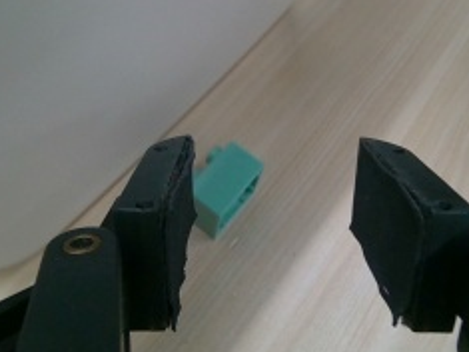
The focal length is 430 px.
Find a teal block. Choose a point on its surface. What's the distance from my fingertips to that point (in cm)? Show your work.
Where the fingertips would meet: at (278, 176), depth ≈ 11.2 cm
Teal block: at (226, 179), depth ≈ 18.3 cm
Ahead = object depth - fingertip depth = 18.3 - 11.2 = 7.1 cm
Right of the fingertips ≈ -1.5 cm
Down from the fingertips ≈ 0.5 cm
Distance = sqrt(ahead^2 + right^2 + down^2) = sqrt(7.1^2 + (-1.5)^2 + 0.5^2) = 7.3 cm
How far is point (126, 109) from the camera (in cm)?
16.3
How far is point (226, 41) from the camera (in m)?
0.204
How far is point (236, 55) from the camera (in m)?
0.231
